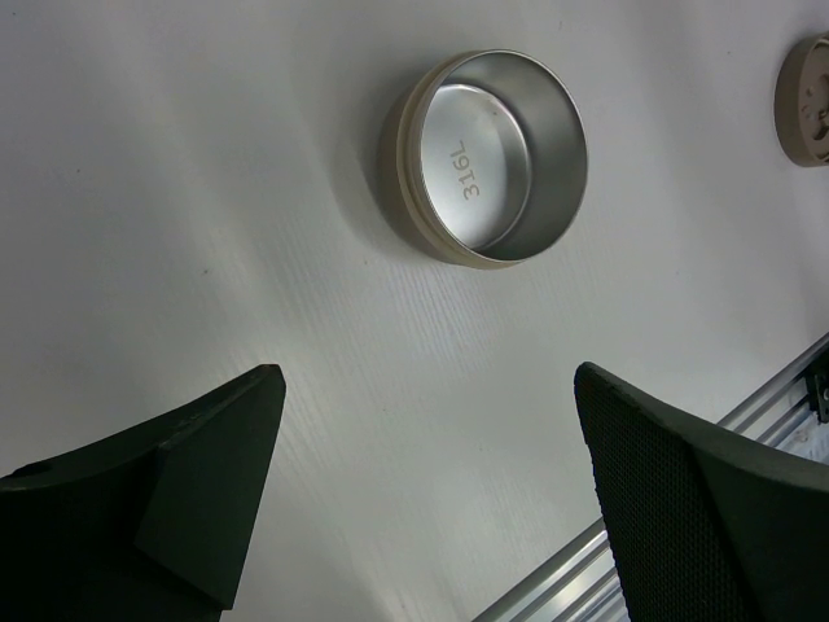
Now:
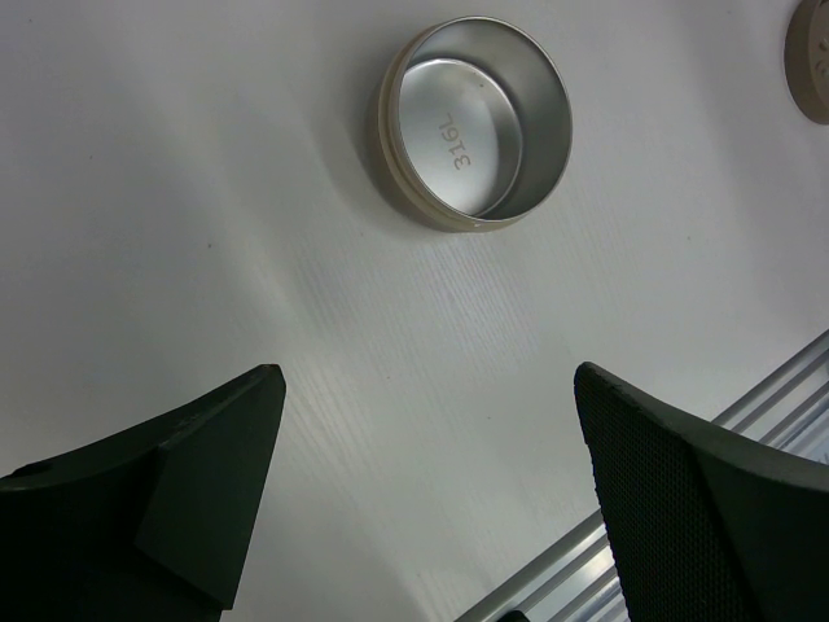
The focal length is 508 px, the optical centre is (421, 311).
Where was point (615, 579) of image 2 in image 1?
[585, 599]
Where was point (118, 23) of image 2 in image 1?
[117, 24]
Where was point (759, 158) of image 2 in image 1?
[745, 198]
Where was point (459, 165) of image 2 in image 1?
[468, 195]
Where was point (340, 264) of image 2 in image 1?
[342, 294]
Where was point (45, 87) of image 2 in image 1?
[31, 90]
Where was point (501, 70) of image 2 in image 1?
[519, 103]
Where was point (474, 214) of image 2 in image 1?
[478, 248]
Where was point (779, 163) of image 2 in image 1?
[762, 203]
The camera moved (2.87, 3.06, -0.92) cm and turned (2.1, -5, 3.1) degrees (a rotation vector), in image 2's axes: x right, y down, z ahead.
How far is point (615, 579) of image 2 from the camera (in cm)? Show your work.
In image 1: (585, 599)
Lens distortion: small
Without the rotation = (585, 599) rotated by (-2.1, 5, -3.1) degrees = (657, 624)
Disparity in y = 624 - 579 = 45 px
Pixels from centre = 624 - 311 = 313 px
Depth = (focal length * move down - pixels from centre * move ahead) / disparity = (508 * 3.06 - 313 * (-0.92)) / 45 = (1554.48 - (-287.96)) / 45 = 1842.44 / 45 = 40.9 cm
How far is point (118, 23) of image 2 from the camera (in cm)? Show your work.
In image 1: (117, 24)
Lens distortion: small
Without the rotation = (117, 24) rotated by (-2.1, 5, -3.1) degrees = (166, 75)
Disparity in y = 75 - 23 = 52 px
Pixels from centre = 75 - 311 = -236 px
Depth = (focal length * move down - pixels from centre * move ahead) / disparity = (508 * 3.06 - (-236) * (-0.92)) / 52 = (1554.48 - 217.12) / 52 = 1337.36 / 52 = 25.7 cm
